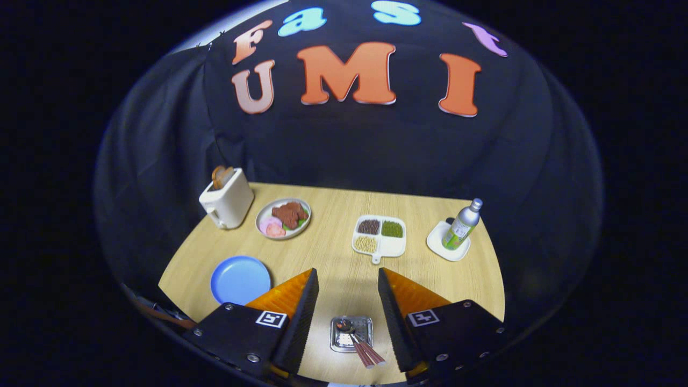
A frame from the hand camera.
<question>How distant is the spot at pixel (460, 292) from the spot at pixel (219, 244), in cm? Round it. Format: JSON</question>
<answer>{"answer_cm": 76}</answer>
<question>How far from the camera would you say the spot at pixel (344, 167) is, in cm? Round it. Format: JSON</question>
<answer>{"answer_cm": 73}</answer>
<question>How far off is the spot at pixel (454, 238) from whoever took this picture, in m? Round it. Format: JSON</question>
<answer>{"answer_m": 0.39}</answer>
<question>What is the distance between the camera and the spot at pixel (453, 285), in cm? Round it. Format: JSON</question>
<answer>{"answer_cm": 34}</answer>
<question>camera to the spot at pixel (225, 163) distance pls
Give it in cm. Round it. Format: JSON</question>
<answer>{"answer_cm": 90}</answer>
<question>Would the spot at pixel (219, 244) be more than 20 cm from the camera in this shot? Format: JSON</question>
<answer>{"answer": true}</answer>
